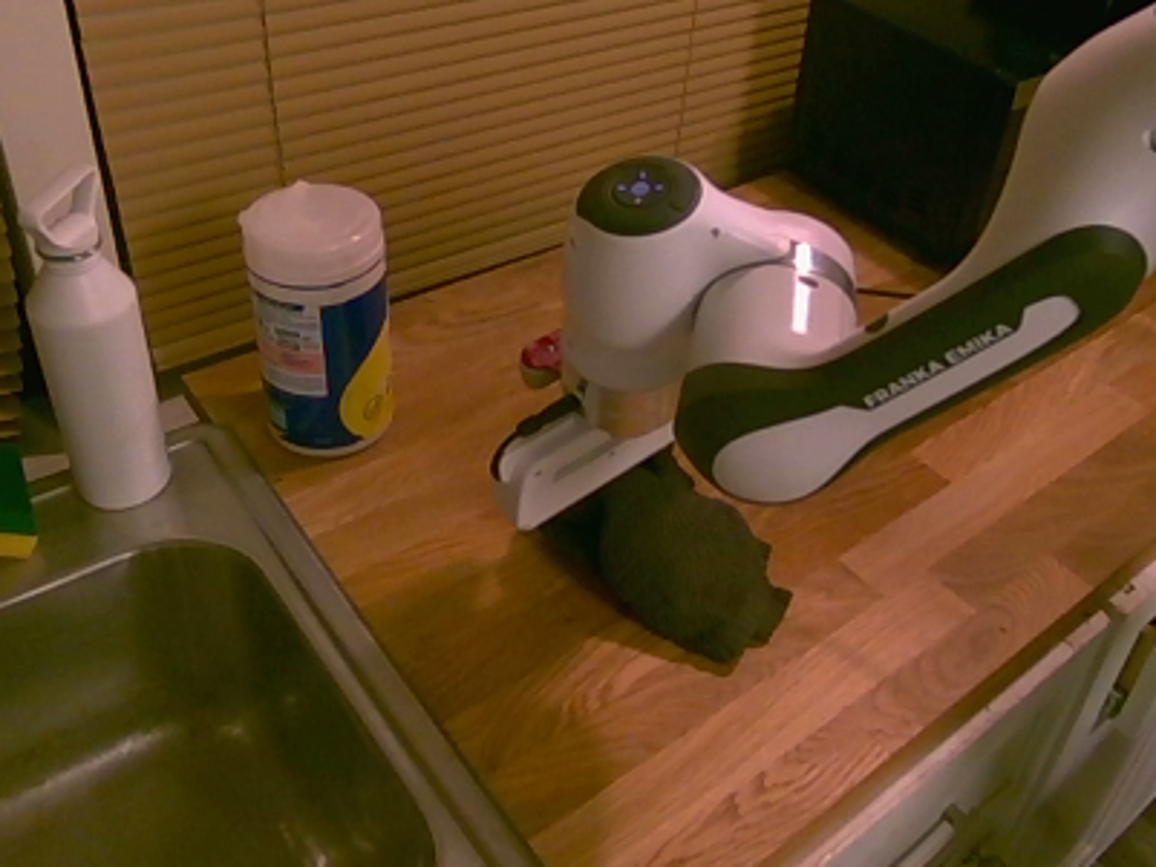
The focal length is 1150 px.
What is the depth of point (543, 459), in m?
0.73
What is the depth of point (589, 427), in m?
0.75
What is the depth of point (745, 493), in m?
0.63
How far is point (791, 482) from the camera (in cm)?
61.1
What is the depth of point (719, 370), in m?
0.62
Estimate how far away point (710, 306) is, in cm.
66.4
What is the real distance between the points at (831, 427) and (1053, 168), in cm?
16.8
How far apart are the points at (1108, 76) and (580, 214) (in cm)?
28.3
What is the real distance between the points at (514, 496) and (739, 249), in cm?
23.4
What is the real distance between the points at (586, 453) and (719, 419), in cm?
18.7
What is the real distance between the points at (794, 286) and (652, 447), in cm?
22.0
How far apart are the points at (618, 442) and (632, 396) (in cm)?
8.2
